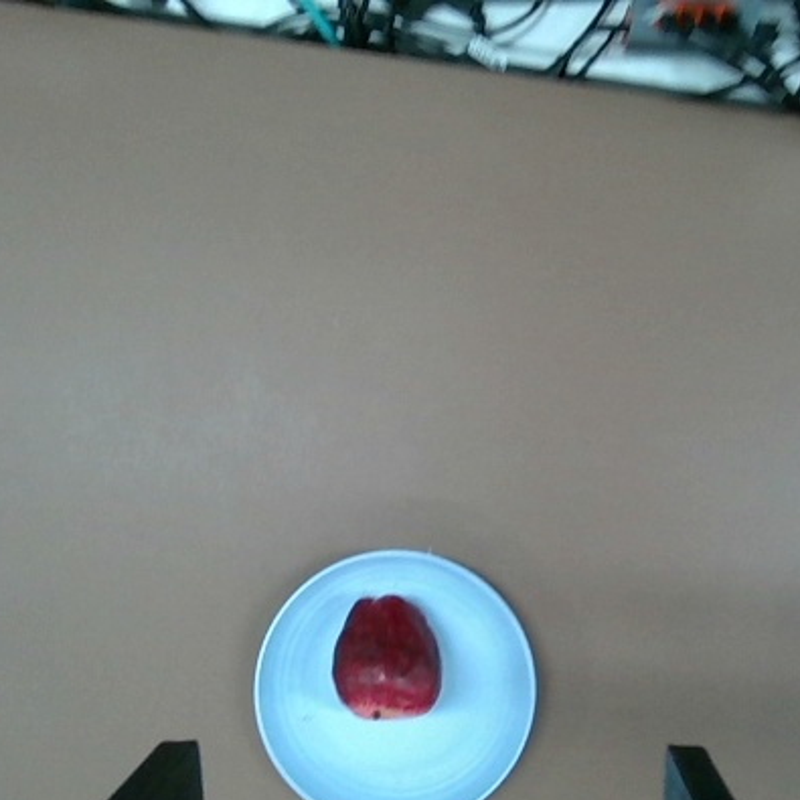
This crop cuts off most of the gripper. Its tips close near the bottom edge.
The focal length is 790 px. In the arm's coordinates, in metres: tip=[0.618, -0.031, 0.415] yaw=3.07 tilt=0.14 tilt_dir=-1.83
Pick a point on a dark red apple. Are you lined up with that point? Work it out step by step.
Dark red apple: pixel (387, 653)
Going straight down, the gripper lands at: (454, 610)
Gap right in the image ≈ -0.043 m
Gap up in the image ≈ -0.021 m
Image right, in the arm's axes = (cos(yaw), sin(yaw)) = (cos(3.07), sin(3.07)) = (-0.997, 0.072)
Image up, in the arm's axes = (-sin(yaw), cos(yaw)) = (-0.072, -0.997)
Move = gap right · image right + gap up · image up = -0.043 · (-0.997, 0.072) + (-0.021) · (-0.072, -0.997) = (0.044, 0.018) m
Target = tip + move = (0.618, -0.031) + (0.044, 0.018) = (0.662, -0.013) m
Distance to move = √(0.044² + 0.018²) = 0.048 m
Lined up (within 0.02 m)? 0.048 ≥ 0.02, so no
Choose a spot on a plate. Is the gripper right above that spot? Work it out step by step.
Plate: pixel (391, 774)
Going straight down, the gripper lands at: (454, 610)
Gap right in the image ≈ -0.048 m
Gap up in the image ≈ -0.119 m
Image right, in the arm's axes = (cos(yaw), sin(yaw)) = (cos(3.07), sin(3.07)) = (-0.997, 0.072)
Image up, in the arm's axes = (-sin(yaw), cos(yaw)) = (-0.072, -0.997)
Move = gap right · image right + gap up · image up = -0.048 · (-0.997, 0.072) + (-0.119) · (-0.072, -0.997) = (0.056, 0.115) m
Target = tip + move = (0.618, -0.031) + (0.056, 0.115) = (0.674, 0.084) m
Distance to move = √(0.056² + 0.115²) = 0.128 m
Lined up (within 0.02 m)? 0.128 ≥ 0.02, so no
